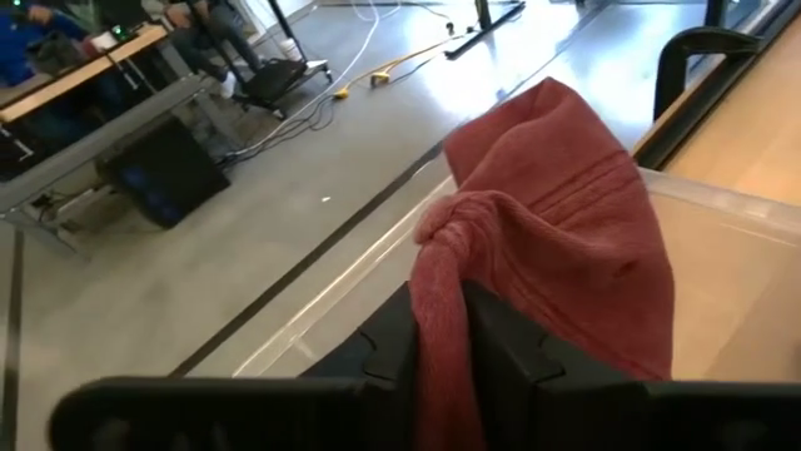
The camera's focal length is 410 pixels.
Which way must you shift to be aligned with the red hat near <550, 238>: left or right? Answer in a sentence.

Relative to the end effector, the red hat near <550, 238> falls on the right.

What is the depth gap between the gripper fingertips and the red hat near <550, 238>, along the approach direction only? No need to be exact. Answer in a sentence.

To be level with the red hat near <550, 238>, the gripper must still advance 19 mm.

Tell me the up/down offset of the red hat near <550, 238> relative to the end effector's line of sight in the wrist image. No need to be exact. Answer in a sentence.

The up/down move of the end effector in its own frame that lines it up with the red hat near <550, 238> is 11 mm up.

